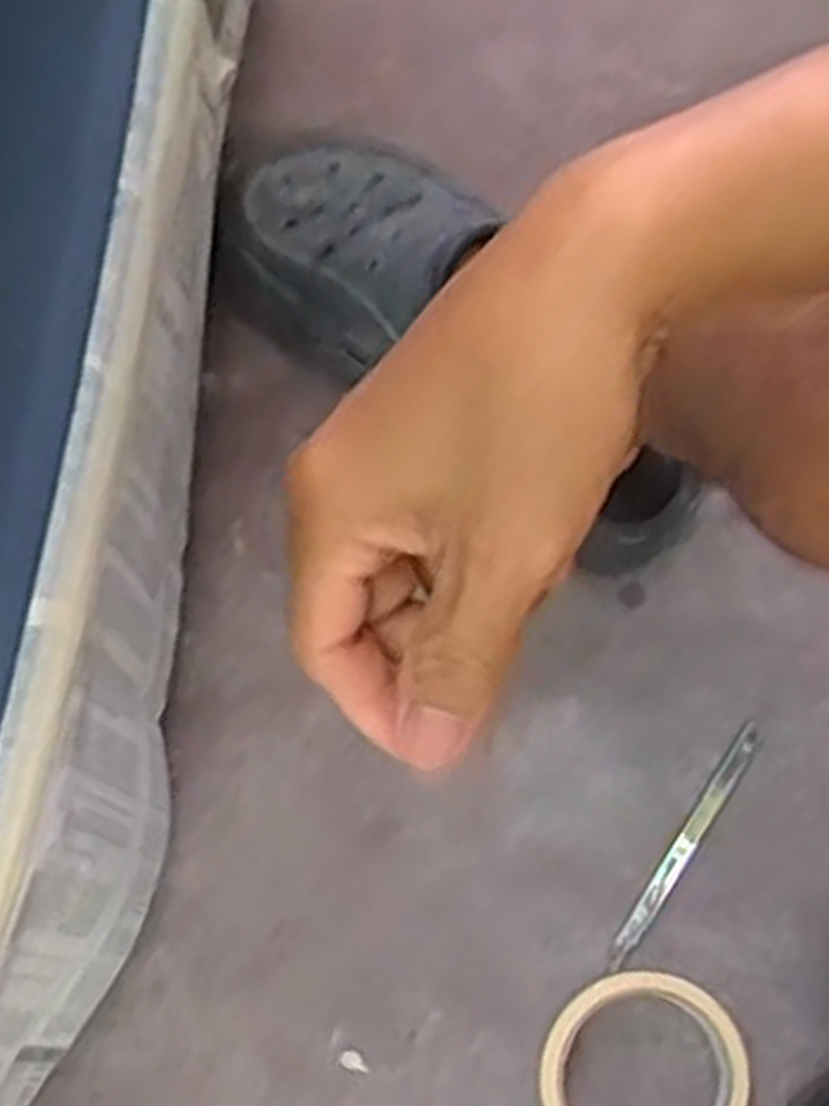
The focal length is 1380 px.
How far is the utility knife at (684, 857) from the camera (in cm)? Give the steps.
Edges: (757, 726), (609, 970)
True span across the line of sight ≈ 14.2 cm
Apparent span = √((757 - 609)² + (970 - 726)²) = 285 px
Depth = focal length · true span / apparent span = 1380 · 14.2 / 285 = 68.8 cm
